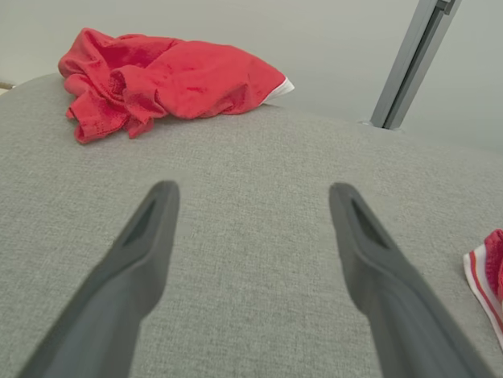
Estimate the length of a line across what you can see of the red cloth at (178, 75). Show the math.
True size ≈ 22.8 cm
Opposite edges: (65, 87), (269, 66)
Apparent size = √((269 − 65)² + (87 − 66)²) = 205 px
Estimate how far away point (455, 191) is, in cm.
38.4
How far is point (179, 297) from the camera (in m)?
0.23
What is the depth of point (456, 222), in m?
0.34
